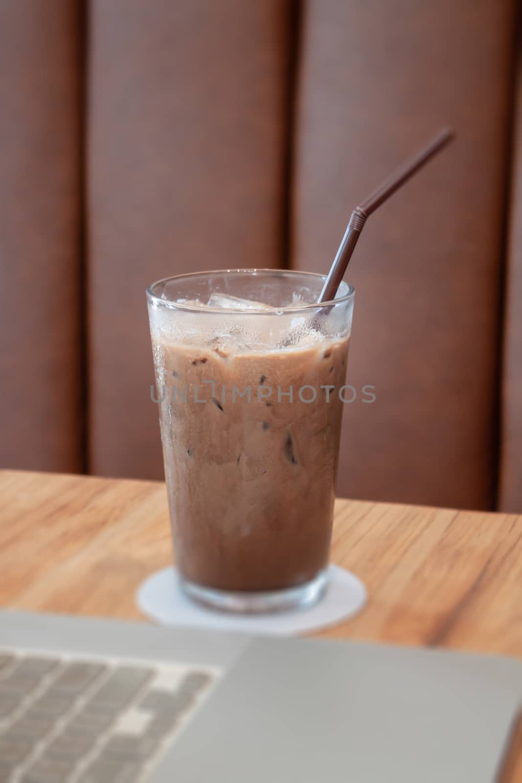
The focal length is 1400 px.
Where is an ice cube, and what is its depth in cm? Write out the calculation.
Pixel: (236, 302)
Edge pixels: (209, 299), (272, 308)
Size in pixels = √((272 − 209)² + (308 − 299)²) = 64 px
True size ≈ 2.8 cm
Depth = focal length × true size ÷ size in pixels = 1400 × 2.8 ÷ 64 = 61.2 cm
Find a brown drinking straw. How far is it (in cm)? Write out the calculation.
Pixel: (373, 204)
Edge pixels: (318, 300), (445, 127)
Size in pixels = √((445 − 318)² + (300 − 127)²) = 215 px
True size ≈ 9.1 cm
Depth = focal length × true size ÷ size in pixels = 1400 × 9.1 ÷ 215 = 59.3 cm
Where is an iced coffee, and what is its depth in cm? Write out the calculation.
Pixel: (250, 430)
Edge pixels: (245, 273), (254, 607)
Size in pixels = √((254 − 245)² + (607 − 273)²) = 334 px
True size ≈ 13.8 cm
Depth = focal length × true size ÷ size in pixels = 1400 × 13.8 ÷ 334 = 57.8 cm
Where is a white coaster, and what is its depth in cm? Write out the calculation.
Pixel: (279, 623)
Edge pixels: (138, 605), (361, 606)
Size in pixels = √((361 − 138)² + (606 − 605)²) = 223 px
True size ≈ 9.3 cm
Depth = focal length × true size ÷ size in pixels = 1400 × 9.3 ÷ 223 = 58.4 cm
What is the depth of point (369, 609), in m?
0.589
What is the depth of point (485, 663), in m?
0.522
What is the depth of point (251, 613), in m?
0.580
